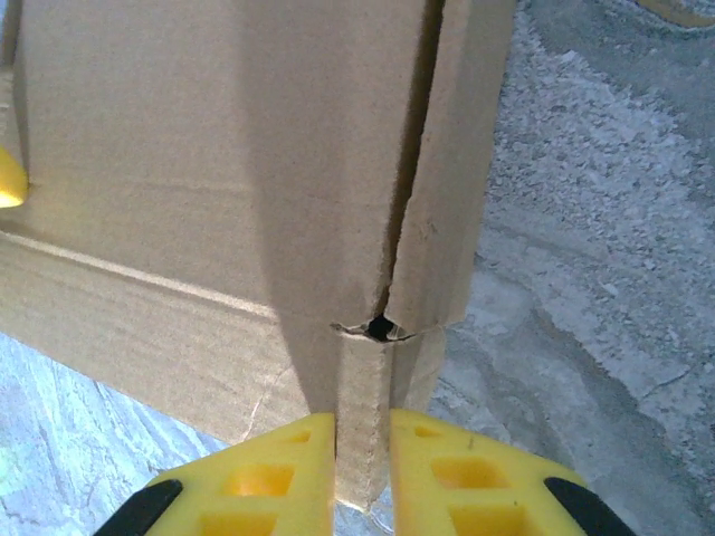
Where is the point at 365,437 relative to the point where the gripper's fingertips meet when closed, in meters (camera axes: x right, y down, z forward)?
(0.000, 0.001, -0.001)

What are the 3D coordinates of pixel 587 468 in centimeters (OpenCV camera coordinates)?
(5.2, 4.6, 9.9)

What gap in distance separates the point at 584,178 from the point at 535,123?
0.019 m

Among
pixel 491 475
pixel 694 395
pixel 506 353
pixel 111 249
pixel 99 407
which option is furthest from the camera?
pixel 99 407

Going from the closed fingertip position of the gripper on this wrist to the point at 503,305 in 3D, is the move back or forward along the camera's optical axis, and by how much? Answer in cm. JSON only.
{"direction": "forward", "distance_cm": 1.8}

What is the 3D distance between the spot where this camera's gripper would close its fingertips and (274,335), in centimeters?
3.8

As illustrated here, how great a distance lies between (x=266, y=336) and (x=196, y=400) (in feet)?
0.119

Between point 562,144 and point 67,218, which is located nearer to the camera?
point 562,144

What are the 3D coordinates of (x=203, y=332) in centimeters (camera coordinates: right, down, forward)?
(-4.8, 2.0, 13.3)

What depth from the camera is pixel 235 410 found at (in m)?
0.125

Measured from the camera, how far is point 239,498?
0.198ft

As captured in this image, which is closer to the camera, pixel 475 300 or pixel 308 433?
pixel 308 433

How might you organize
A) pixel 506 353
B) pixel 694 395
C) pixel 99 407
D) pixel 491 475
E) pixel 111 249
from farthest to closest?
pixel 99 407
pixel 111 249
pixel 506 353
pixel 694 395
pixel 491 475

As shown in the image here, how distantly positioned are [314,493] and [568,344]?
2.80 inches

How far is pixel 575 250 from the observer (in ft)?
0.340

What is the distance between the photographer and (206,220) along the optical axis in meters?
0.139

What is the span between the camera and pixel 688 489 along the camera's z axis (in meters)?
0.090

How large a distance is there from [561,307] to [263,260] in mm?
79

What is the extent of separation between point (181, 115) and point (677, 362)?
15.9cm

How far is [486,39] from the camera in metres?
0.101

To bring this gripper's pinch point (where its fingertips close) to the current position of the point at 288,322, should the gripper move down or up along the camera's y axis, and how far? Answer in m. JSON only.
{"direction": "up", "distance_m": 0.021}

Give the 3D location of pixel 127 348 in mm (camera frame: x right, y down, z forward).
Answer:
(-81, 28, 152)

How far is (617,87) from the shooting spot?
4.00 inches

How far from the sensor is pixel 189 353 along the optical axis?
13.6cm

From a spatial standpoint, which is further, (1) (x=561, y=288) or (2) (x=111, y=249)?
(2) (x=111, y=249)

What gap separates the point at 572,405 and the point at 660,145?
0.062 m

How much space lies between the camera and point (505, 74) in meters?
0.115
